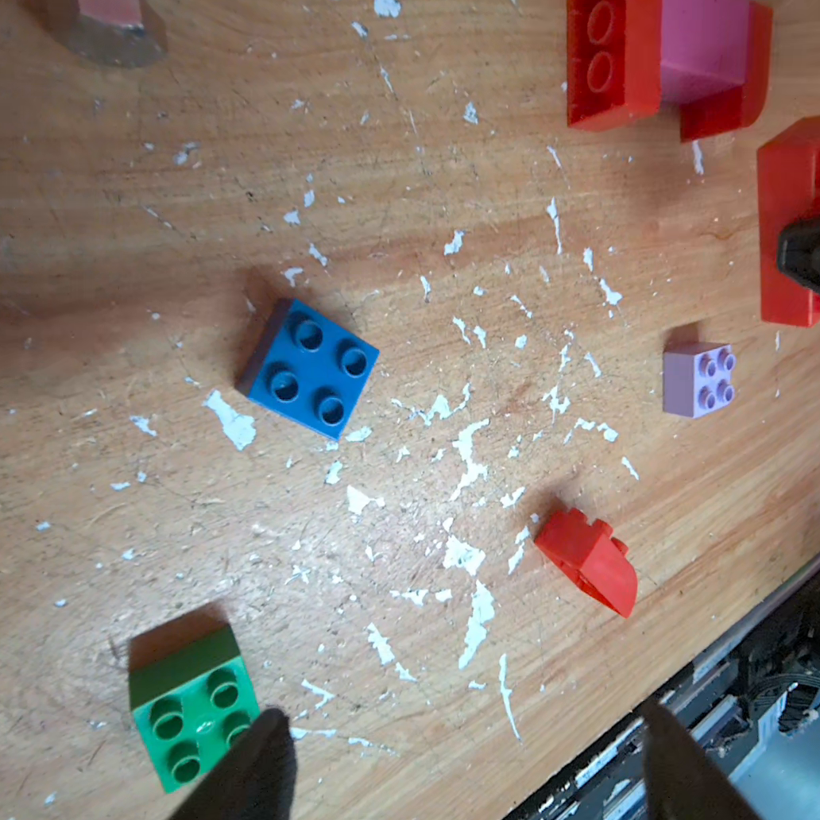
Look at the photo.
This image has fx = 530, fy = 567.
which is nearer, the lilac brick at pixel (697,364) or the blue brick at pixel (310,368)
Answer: the blue brick
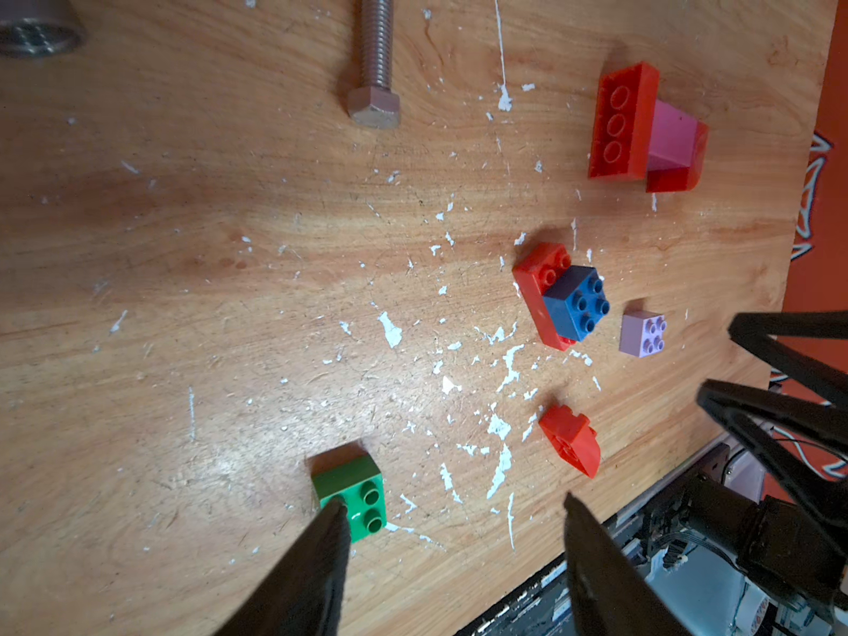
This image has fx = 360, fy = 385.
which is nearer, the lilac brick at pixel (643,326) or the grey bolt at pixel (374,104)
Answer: the grey bolt
